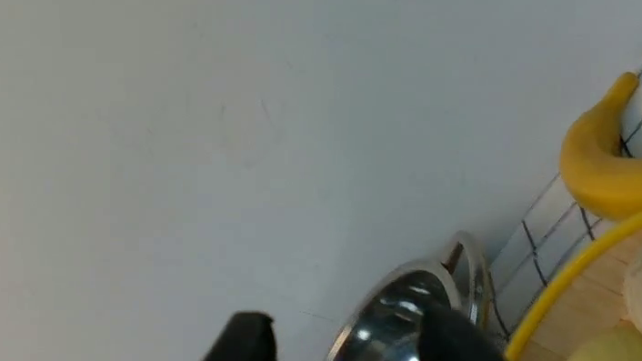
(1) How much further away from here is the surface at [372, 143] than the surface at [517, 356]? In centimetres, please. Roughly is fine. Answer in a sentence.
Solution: I'd say 19 cm.
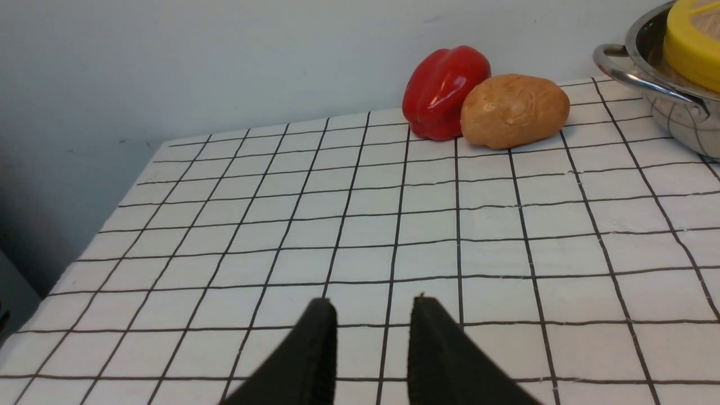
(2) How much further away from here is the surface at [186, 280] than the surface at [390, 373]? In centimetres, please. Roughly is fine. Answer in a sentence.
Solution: I'd say 10 cm.
